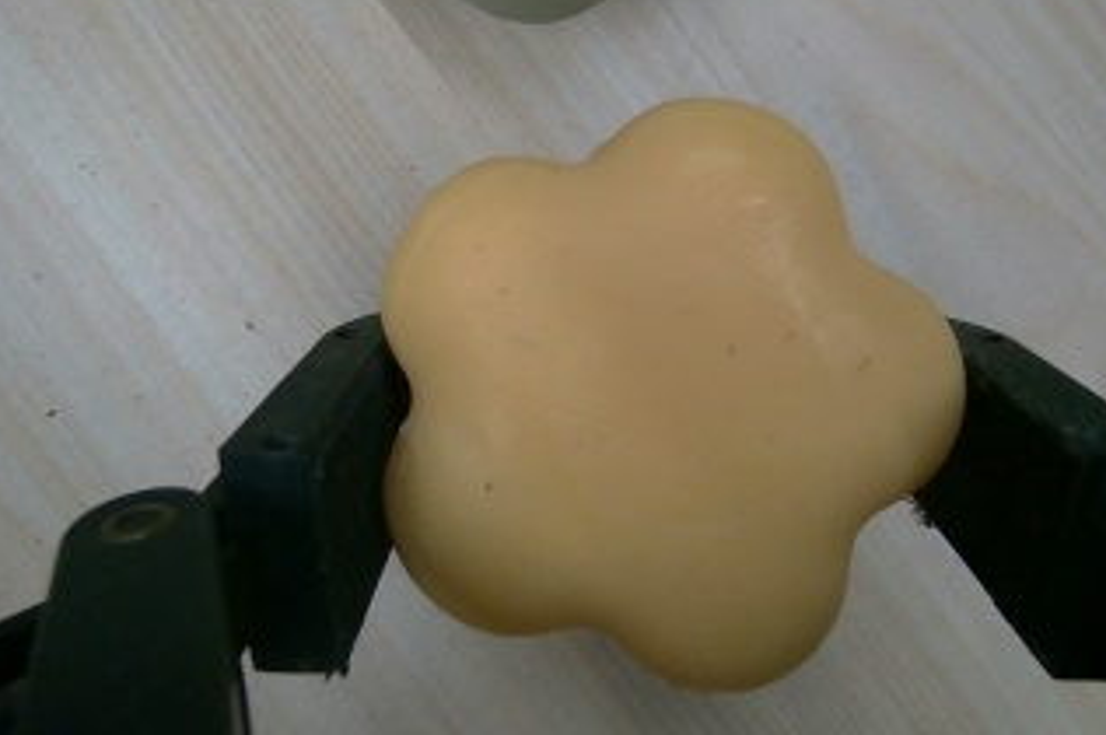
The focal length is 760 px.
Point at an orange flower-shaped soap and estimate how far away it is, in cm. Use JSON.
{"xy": [687, 376], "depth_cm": 7.3}
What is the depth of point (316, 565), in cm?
6.6
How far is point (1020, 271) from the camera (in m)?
0.156
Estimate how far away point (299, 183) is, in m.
0.144
